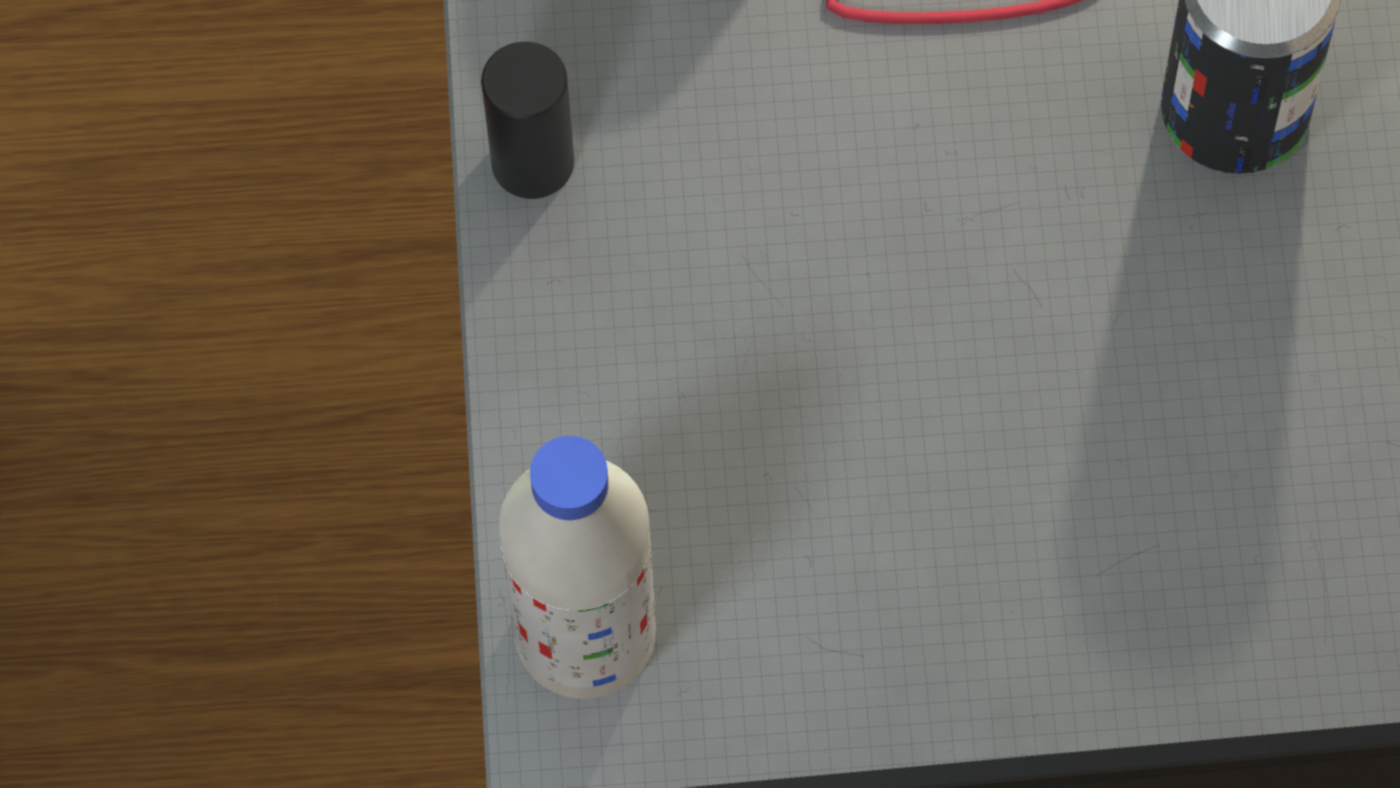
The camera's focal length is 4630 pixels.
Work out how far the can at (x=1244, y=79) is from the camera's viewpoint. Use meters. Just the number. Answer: 1.94
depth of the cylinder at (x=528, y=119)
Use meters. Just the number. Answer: 1.95
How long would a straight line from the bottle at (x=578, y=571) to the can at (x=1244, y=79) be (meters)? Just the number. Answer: 0.36
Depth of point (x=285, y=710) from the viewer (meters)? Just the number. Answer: 2.90
